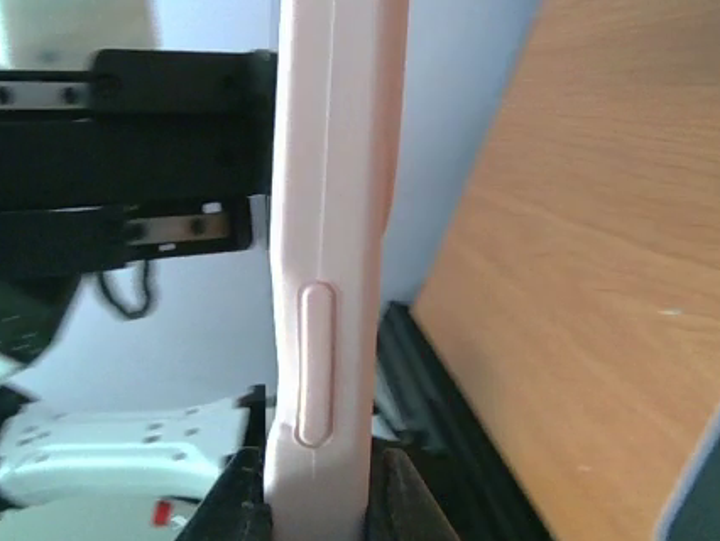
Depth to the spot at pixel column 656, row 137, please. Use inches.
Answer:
About 15.2 inches.
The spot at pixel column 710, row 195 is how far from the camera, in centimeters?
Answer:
About 33.1 centimeters.
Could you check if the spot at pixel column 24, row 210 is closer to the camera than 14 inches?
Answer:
Yep.
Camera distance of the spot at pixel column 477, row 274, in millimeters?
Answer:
About 562 millimeters.
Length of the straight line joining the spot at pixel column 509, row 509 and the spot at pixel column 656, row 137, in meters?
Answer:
About 0.233 meters.
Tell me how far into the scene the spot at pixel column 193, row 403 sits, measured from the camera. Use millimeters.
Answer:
About 781 millimeters.
